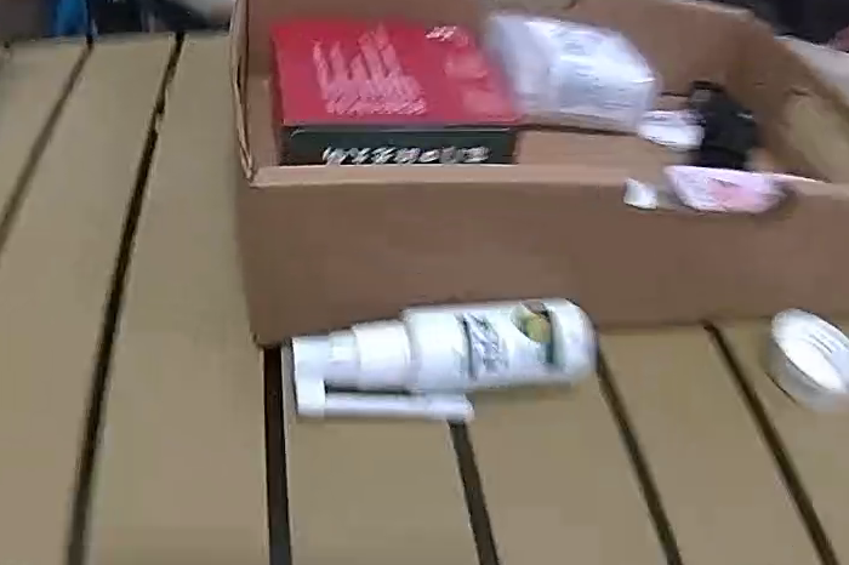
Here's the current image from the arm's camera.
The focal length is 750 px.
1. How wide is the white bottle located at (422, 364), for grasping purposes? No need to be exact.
35 millimeters
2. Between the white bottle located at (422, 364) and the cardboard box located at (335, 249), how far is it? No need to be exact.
44 millimeters
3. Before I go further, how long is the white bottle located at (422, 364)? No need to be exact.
96 millimeters
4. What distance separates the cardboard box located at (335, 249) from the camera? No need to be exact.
223 millimeters
